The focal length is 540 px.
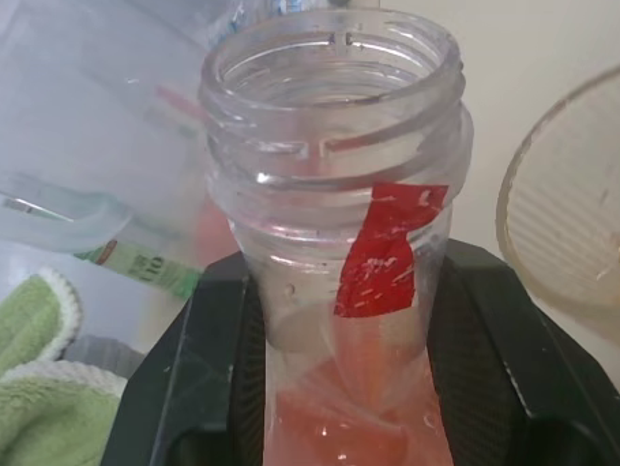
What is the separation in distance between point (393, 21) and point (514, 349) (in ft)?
0.161

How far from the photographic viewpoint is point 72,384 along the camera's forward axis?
0.237m

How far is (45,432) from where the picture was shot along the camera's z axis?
232 millimetres

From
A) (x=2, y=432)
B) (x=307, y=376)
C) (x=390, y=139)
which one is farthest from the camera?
(x=2, y=432)

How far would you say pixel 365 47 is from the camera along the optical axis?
0.081 meters

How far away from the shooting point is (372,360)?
85 mm

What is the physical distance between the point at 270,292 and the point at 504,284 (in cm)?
3.3

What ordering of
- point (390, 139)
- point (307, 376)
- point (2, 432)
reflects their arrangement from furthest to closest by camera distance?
point (2, 432) → point (307, 376) → point (390, 139)

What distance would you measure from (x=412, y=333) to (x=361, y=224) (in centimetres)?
2.3

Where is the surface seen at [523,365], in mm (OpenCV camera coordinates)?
(24, 15, 63)

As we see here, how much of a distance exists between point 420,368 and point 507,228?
0.071m

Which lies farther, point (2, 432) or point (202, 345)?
point (2, 432)

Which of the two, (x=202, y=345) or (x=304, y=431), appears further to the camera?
(x=304, y=431)

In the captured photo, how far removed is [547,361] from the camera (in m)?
0.063

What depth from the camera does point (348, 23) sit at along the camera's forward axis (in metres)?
0.082

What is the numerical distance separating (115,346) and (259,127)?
267 mm

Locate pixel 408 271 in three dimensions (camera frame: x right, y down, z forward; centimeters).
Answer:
(1.3, 0.5, 7.5)

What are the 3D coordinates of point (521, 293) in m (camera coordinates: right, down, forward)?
(0.028, 0.008, 0.072)

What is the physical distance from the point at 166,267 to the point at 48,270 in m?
0.131

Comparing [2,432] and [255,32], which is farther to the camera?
[2,432]

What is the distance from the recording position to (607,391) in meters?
0.062

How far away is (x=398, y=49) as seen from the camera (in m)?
0.079

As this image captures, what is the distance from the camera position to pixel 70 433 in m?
0.228
